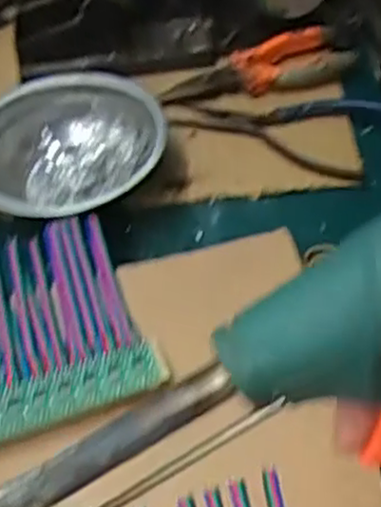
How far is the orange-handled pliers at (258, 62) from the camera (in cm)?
55.5
